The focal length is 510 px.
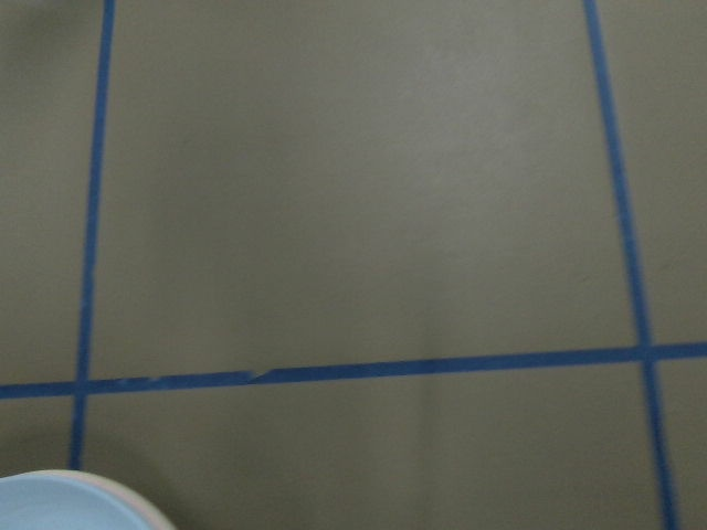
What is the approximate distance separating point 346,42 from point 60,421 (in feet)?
1.18

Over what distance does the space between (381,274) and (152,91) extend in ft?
0.80

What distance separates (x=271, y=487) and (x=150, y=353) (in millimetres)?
128

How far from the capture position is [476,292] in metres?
0.36

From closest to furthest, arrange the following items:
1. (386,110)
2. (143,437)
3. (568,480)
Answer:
(568,480), (143,437), (386,110)

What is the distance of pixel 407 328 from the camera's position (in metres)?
0.36

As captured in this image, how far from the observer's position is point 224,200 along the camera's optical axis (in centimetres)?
39.2

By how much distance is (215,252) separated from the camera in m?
0.38

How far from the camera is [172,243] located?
388mm

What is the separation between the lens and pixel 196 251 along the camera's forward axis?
385 mm

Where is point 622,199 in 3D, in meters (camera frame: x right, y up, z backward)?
(0.191, 0.046, -0.364)

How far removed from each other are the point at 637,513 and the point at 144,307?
1.182ft

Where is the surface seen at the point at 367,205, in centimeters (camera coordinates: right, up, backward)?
(0.9, 4.3, -38.1)

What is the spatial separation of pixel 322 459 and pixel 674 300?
260 mm

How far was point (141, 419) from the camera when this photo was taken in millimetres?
358

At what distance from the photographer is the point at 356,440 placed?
0.34 meters

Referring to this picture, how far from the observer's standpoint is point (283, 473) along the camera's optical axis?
1.123ft

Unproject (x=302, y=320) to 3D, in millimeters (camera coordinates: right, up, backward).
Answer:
(-38, -41, -365)

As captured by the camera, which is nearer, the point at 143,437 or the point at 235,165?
the point at 143,437

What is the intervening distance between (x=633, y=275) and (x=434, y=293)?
13.6cm

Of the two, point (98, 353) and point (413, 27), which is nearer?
point (98, 353)

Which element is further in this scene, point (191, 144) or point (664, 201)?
point (191, 144)

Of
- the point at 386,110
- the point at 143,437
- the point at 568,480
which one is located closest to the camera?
the point at 568,480
